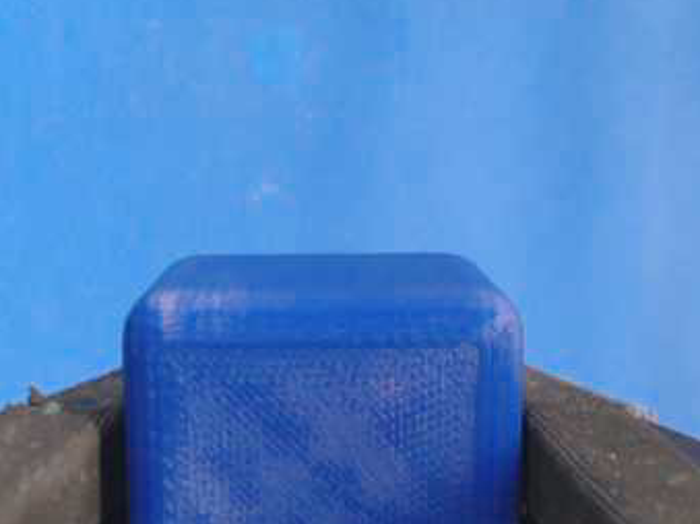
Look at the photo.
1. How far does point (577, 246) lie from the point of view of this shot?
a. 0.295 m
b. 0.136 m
a
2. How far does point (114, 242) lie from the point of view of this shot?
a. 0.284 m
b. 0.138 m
a
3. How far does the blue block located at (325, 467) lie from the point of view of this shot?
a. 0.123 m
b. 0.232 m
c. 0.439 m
a
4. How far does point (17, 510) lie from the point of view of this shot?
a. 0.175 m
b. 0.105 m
b
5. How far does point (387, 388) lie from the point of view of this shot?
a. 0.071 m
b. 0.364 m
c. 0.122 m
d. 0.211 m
c
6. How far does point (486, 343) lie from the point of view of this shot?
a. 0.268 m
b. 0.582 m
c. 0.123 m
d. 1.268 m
c
